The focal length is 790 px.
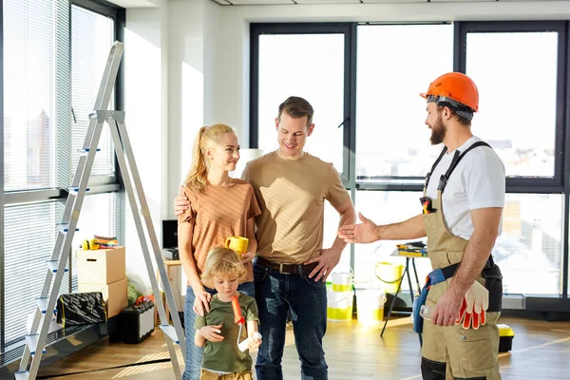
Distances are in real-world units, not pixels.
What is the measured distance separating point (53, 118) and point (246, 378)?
3144 mm

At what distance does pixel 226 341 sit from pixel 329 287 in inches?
161

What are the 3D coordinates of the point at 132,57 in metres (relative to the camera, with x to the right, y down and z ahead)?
(-1.27, -1.10, 6.52)

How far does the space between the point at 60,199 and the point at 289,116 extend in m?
2.88

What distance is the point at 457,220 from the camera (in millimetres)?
2820

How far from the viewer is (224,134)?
127 inches

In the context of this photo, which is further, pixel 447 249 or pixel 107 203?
pixel 107 203

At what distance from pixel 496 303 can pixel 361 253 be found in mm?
4426

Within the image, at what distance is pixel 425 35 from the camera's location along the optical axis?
23.4ft

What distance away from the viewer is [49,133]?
553 cm

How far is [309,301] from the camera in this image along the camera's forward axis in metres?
3.39

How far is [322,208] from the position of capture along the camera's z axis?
3.45 m

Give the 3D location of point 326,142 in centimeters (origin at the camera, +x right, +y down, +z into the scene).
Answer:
(38, -44, 729)

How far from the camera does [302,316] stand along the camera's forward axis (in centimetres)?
340

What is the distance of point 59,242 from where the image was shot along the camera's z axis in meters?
4.00

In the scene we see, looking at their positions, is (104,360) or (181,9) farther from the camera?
(181,9)

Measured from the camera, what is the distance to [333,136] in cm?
728

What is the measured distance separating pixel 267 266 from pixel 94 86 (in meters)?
3.40

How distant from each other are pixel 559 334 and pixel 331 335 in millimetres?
1861

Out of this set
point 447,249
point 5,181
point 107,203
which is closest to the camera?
point 447,249

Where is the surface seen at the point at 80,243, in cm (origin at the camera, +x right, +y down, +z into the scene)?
(-157, 41, 603)

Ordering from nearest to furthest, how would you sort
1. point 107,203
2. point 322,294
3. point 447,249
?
point 447,249 < point 322,294 < point 107,203
